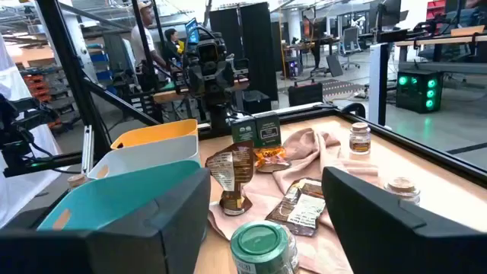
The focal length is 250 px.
| end effector advance needed to reach the green lid @ (259, 238) (centimetres) | 5.1 |
